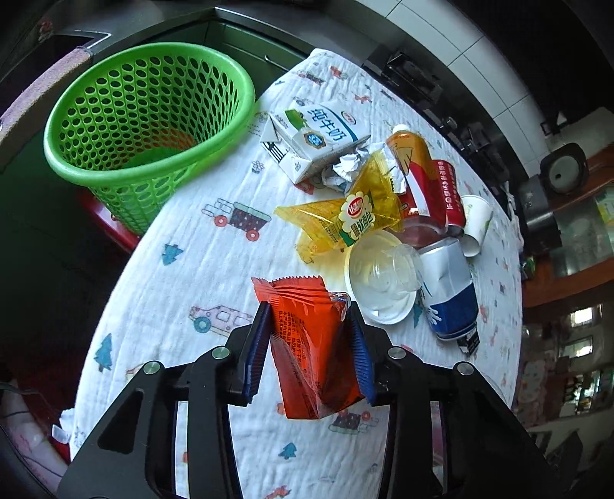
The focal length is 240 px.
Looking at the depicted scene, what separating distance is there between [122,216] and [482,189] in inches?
30.65

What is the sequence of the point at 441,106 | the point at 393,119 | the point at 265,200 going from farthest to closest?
the point at 441,106 → the point at 393,119 → the point at 265,200

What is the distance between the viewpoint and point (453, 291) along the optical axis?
8.55 inches

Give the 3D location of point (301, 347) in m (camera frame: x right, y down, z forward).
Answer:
(-0.004, 0.045, 0.101)

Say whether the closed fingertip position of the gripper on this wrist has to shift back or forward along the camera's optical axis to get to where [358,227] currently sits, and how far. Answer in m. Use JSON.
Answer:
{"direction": "forward", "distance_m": 0.033}

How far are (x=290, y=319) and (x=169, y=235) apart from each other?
0.407 feet

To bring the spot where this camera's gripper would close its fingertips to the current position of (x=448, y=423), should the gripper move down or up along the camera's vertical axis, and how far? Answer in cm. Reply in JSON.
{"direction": "down", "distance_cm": 2.0}

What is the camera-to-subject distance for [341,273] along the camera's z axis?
22.0 centimetres

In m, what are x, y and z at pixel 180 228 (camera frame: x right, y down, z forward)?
(-0.103, -0.015, 0.169)

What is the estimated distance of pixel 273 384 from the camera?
0.536 ft

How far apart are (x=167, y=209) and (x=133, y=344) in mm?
111

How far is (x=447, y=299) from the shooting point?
21.4 cm

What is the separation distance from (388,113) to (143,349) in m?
0.49

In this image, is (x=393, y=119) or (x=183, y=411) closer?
(x=183, y=411)

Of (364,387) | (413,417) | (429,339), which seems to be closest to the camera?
(413,417)

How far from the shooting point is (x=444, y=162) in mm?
280

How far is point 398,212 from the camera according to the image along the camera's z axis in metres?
0.20

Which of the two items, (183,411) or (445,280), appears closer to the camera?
(183,411)

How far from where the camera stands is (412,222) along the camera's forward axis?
21.8cm

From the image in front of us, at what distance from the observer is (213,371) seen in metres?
0.07

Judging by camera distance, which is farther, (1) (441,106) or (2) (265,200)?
(1) (441,106)

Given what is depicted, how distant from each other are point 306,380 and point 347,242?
0.305 ft

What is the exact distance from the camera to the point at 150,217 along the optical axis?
259mm

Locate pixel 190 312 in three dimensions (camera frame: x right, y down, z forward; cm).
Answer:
(-8.8, 4.7, 15.5)

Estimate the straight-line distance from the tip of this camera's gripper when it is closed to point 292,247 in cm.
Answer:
8.6

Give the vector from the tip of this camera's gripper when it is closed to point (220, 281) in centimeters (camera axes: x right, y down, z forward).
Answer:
(-6.8, -0.9, 4.1)

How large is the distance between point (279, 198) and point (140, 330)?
0.17 meters
